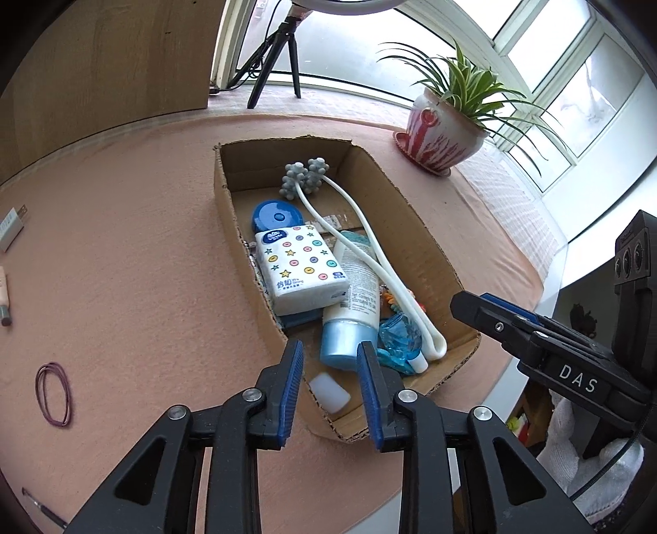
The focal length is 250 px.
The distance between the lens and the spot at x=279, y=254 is 7.4 inches.
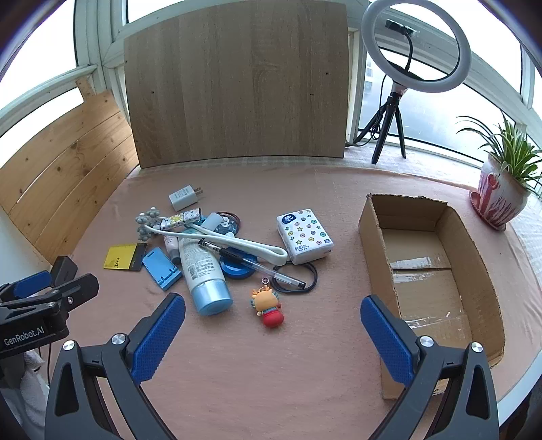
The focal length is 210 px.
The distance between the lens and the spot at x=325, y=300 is 9.2 inches.
